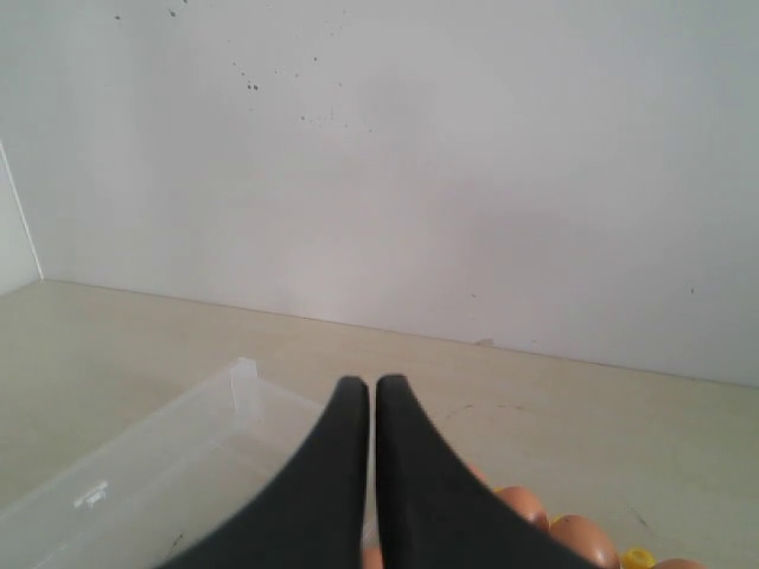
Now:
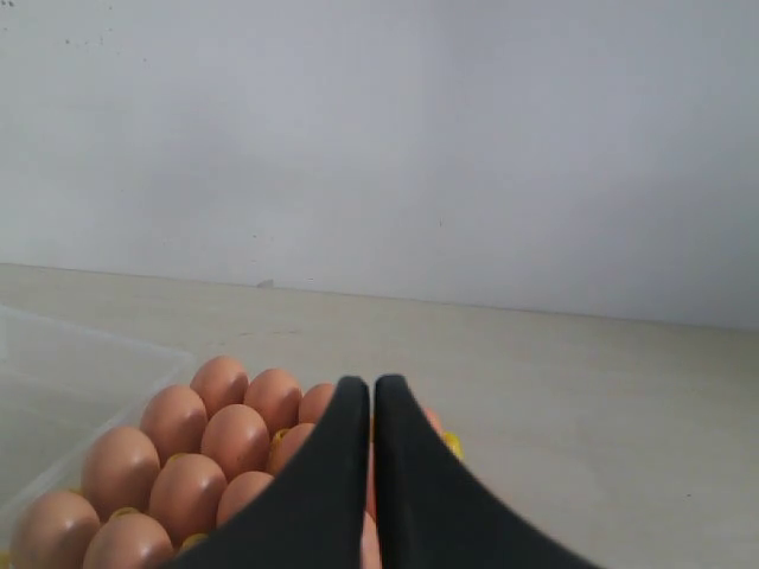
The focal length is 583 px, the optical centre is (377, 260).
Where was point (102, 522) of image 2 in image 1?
out of view
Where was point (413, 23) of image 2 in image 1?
[661, 76]
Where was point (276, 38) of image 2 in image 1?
[502, 104]
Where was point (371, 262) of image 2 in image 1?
[603, 328]
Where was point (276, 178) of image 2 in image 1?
[498, 240]
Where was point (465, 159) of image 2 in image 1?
[724, 221]
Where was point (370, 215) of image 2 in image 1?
[602, 279]
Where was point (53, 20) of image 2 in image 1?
[294, 103]
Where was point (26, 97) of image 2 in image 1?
[271, 171]
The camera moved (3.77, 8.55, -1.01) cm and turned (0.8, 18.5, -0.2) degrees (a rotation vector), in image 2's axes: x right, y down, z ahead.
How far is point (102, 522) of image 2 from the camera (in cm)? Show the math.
Match in image 1: out of view, so can't triangulate
Depth ≈ 33.1 cm
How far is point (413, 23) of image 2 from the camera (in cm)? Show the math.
Match in image 1: (661, 76)
Lens distortion: small
Corrected for the turn = (661, 76) rotated by (-0.8, -18.5, 0.2) degrees = (453, 102)
Disparity in y = 102 - 23 = 79 px
Pixels from centre = 102 - 260 = -158 px
Depth = (focal length × move down - pixels from centre × move ahead) / disparity = (583 × 8.55 - (-158) × (-1.01)) / 79 = (4984.65 - 159.58) / 79 = 4825.07 / 79 = 61.1 cm
